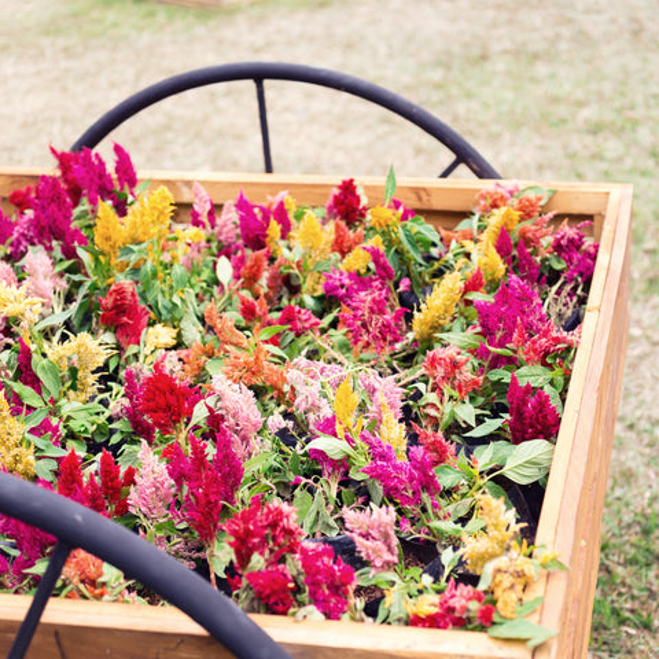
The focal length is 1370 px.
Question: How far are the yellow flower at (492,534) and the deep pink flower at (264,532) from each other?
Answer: approx 20.1 cm

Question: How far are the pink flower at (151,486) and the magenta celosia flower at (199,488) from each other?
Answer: approx 5.4 cm

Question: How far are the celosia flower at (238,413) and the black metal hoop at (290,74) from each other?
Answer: approx 84.8 cm

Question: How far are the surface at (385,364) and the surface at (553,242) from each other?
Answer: approx 31.6 cm

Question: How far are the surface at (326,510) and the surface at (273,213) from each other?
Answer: approx 58.5 cm

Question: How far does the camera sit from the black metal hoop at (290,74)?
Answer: Depth: 210.2 cm.

